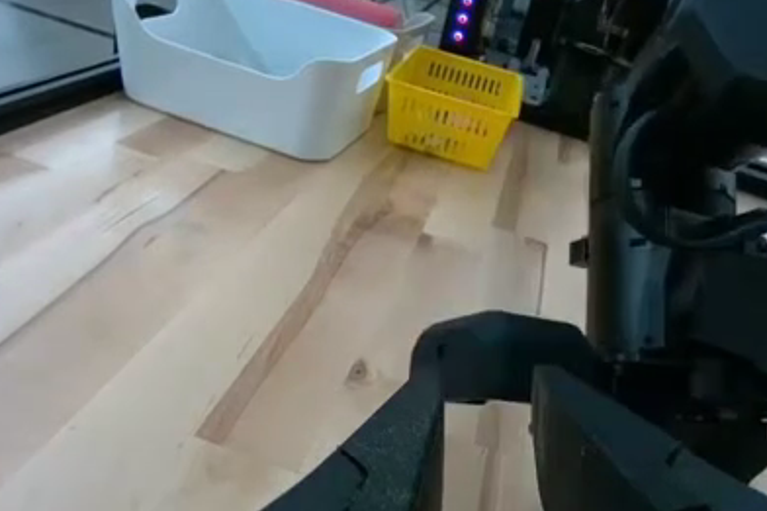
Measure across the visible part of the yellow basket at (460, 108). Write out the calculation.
True size ≈ 10.2 cm
Opposite edges: (390, 88), (510, 125)
Size in pixels = sqrt((510 - 390)^2 + (125 - 88)^2) = 126 px
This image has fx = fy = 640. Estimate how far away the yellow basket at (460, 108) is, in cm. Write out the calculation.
Depth = focal length * true size / size in pixels = 640 * 10.2 / 126 = 51.8 cm
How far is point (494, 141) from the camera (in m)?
0.53
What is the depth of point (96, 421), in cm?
24.7
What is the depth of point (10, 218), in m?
0.34
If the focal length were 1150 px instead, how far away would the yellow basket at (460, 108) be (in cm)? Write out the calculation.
Depth = focal length * true size / size in pixels = 1150 * 10.2 / 126 = 93.1 cm
